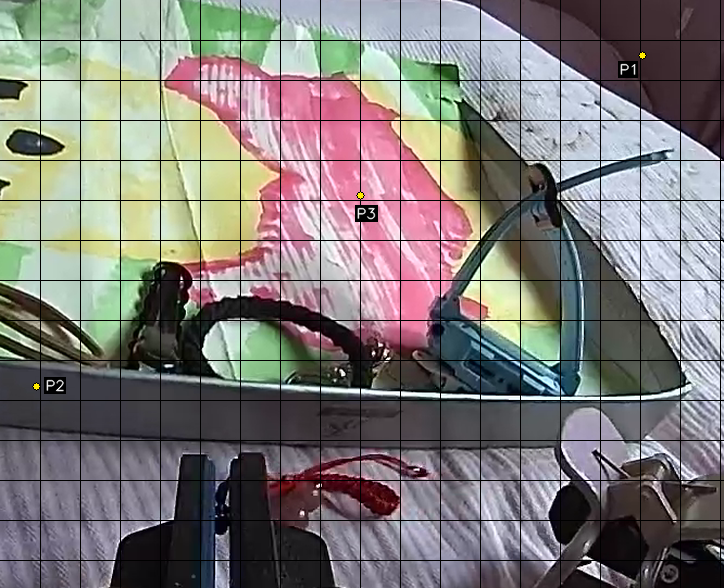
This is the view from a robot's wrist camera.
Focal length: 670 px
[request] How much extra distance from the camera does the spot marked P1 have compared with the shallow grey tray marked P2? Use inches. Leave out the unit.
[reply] 42
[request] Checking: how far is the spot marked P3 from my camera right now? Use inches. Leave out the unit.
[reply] 12
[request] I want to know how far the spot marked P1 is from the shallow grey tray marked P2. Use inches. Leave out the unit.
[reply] 52
